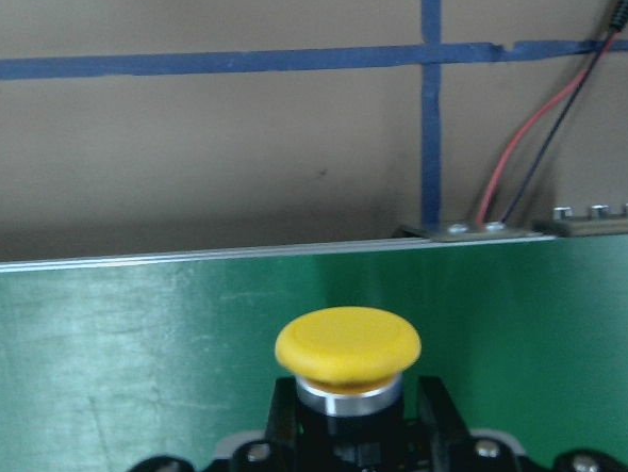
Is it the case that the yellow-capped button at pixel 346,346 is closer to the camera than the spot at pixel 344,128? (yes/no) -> Yes.
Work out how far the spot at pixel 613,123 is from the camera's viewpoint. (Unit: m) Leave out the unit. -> 0.252
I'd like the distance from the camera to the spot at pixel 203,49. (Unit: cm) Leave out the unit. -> 24.8
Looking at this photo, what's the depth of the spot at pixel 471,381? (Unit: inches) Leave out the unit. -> 7.6
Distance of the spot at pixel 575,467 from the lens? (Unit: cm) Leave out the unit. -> 10.2
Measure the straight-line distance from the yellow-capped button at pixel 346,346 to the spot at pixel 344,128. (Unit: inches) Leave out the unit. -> 5.5
